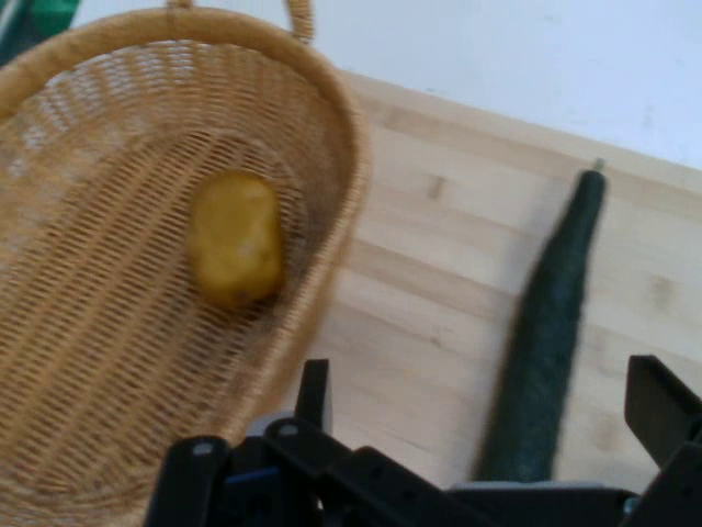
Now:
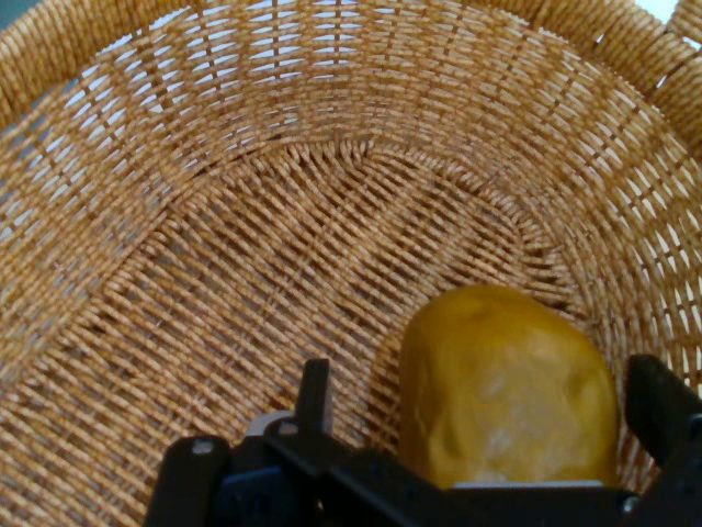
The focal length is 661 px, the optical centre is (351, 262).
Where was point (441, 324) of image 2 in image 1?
[197, 188]
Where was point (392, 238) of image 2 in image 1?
[198, 171]
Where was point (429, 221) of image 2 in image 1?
[218, 159]
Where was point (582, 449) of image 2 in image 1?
[250, 218]
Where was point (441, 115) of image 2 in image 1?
[220, 105]
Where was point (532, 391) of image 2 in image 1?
[228, 200]
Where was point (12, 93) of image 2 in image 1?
out of view
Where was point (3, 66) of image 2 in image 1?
out of view
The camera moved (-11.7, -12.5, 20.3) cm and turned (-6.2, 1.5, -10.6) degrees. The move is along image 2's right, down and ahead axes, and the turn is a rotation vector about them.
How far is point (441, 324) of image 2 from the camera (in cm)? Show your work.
Same point in image 1: (197, 188)
Lens distortion: small
With the camera's turn undone = (197, 188) rotated by (6.2, -1.5, 10.6) degrees = (199, 84)
Parallax in x = 199 − 441 = -242 px
Pixels from centre = 199 − 351 = -152 px
Depth = (focal length × move right − pixels from centre × move ahead) / parallax = (661 × (-11.7) − (-152) × 20.3) / (-242) = (-7733.7 − (-3085.6)) / (-242) = -4648.1 / (-242) = 19.2 cm
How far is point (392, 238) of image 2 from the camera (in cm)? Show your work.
Same point in image 1: (198, 171)
Lens distortion: small
With the camera's turn undone = (198, 171) rotated by (6.2, -1.5, 10.6) degrees = (203, 67)
Parallax in x = 203 − 392 = -189 px
Pixels from centre = 203 − 351 = -148 px
Depth = (focal length × move right − pixels from centre × move ahead) / parallax = (661 × (-11.7) − (-148) × 20.3) / (-189) = (-7733.7 − (-3004.4)) / (-189) = -4729.3 / (-189) = 25.0 cm
